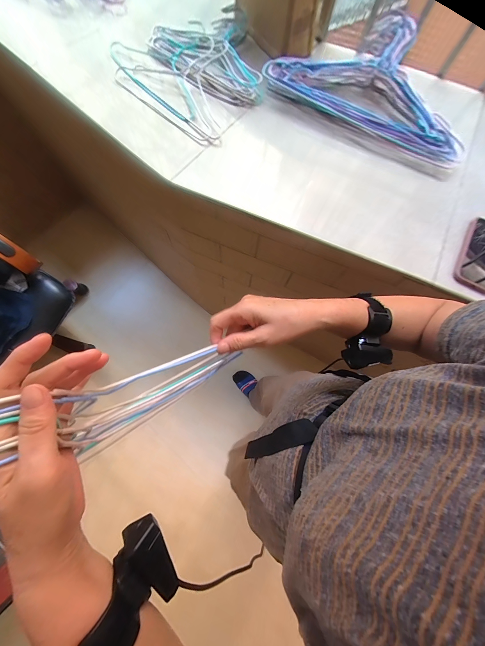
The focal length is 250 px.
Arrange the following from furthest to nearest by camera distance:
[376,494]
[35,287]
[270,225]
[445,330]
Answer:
1. [35,287]
2. [270,225]
3. [445,330]
4. [376,494]

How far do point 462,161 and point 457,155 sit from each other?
0.90 inches

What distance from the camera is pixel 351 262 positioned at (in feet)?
1.677

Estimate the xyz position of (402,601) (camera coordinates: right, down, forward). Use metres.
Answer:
(0.096, 0.168, 0.154)

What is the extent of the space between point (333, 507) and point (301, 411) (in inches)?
6.34

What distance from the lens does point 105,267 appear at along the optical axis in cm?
137.5

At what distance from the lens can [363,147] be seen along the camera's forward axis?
1.757 ft

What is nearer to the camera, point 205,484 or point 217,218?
point 217,218

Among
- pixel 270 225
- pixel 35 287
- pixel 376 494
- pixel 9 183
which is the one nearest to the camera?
pixel 376 494

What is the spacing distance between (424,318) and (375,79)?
20.62 inches

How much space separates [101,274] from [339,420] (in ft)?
4.745

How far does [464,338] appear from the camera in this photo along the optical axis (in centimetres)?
28.5

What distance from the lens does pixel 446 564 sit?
156 millimetres

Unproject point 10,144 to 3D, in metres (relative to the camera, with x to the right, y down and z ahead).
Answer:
(-0.922, -0.708, 0.974)

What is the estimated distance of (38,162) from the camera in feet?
3.449

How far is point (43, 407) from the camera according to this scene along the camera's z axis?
0.575 feet

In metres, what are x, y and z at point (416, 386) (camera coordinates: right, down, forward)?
(0.172, 0.063, 0.252)

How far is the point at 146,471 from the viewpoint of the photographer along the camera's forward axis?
1.184 meters

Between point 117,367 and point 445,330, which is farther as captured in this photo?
point 117,367

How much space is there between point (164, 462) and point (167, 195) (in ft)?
3.841

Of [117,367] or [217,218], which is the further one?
[117,367]

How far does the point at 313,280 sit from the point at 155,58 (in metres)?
0.607

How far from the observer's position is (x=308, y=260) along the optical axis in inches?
22.38
